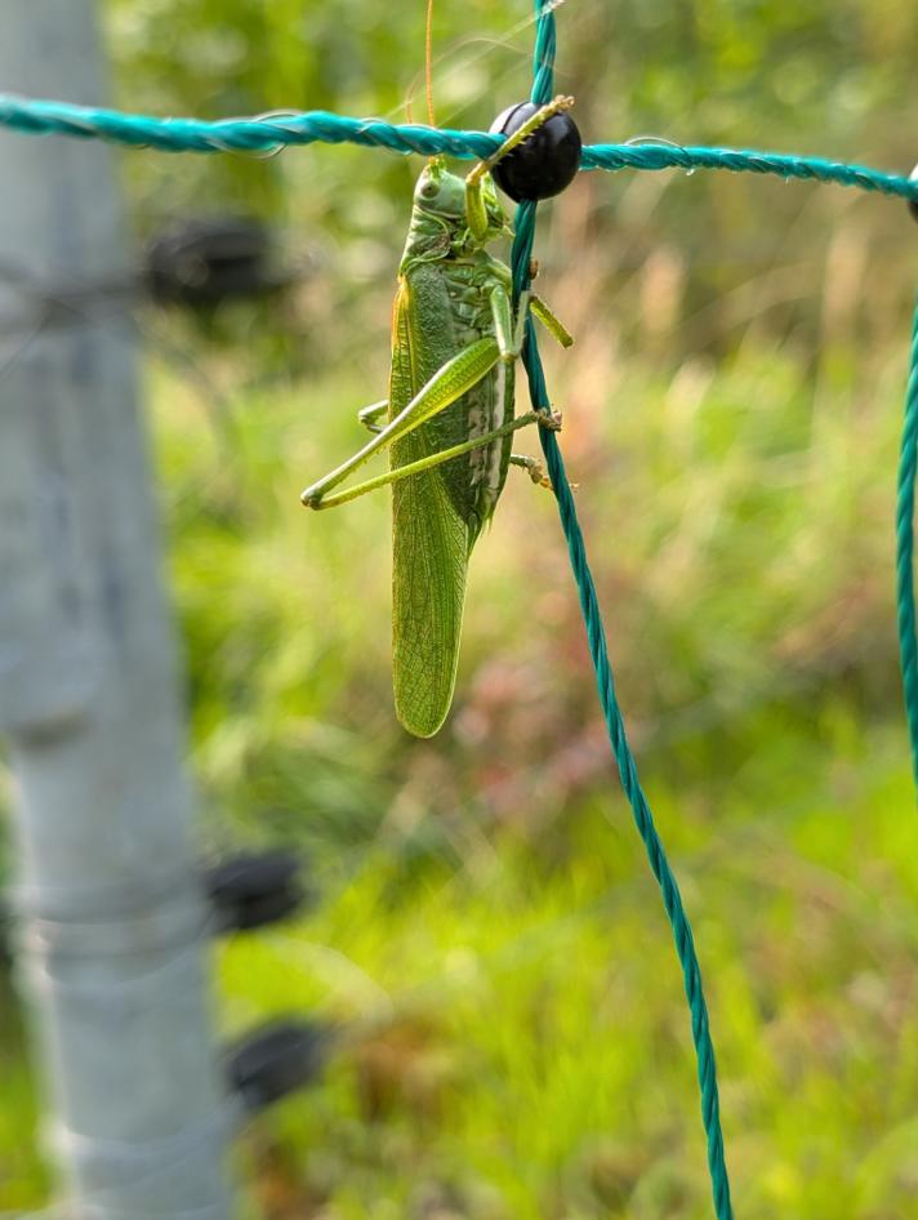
- At what distance from the camera does the green grasshopper at (x=446, y=418) appear?
[A] 15 inches [B] 7 inches [C] 4 inches
- B
